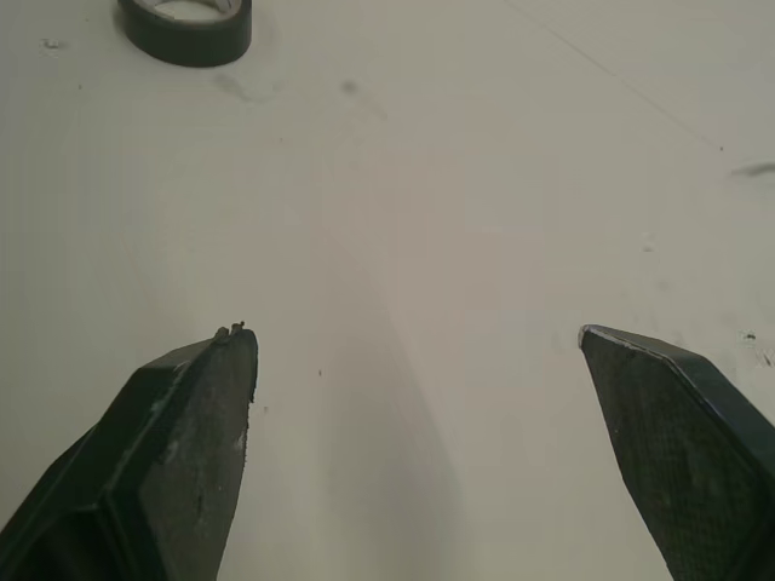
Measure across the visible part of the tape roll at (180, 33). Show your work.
Physical size ≈ 4.9 cm
Edge pixels: (127, 33), (250, 33)
Size in the image = 250 - 127 = 123 px
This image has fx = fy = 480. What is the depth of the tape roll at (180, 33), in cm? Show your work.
Depth = focal length * physical size / size in the image = 480 * 4.9 / 123 = 19.1 cm
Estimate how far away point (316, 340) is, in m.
0.152
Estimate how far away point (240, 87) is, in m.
0.203
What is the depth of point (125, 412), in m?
0.062
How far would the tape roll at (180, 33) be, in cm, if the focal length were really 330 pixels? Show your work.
Depth = focal length * physical size / size in the image = 330 * 4.9 / 123 = 13.1 cm
